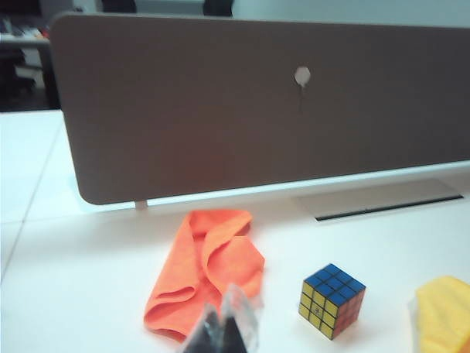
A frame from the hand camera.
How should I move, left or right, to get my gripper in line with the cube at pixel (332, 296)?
right

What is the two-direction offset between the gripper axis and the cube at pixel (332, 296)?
10.3 centimetres right, 24.7 centimetres down

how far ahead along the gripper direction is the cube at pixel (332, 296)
~24.9 centimetres

